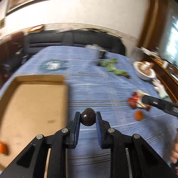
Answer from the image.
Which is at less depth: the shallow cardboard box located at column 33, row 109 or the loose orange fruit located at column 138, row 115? Going with the shallow cardboard box.
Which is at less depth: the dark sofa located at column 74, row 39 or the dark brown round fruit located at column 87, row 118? Going with the dark brown round fruit.
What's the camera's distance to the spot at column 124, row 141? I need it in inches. Estimated at 2.5 in.
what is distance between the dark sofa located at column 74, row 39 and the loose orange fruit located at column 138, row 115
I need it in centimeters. The distance is about 128.3 cm.
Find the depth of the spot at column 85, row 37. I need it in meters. Roughly 1.123 m from the viewpoint.
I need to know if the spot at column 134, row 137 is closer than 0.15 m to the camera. yes
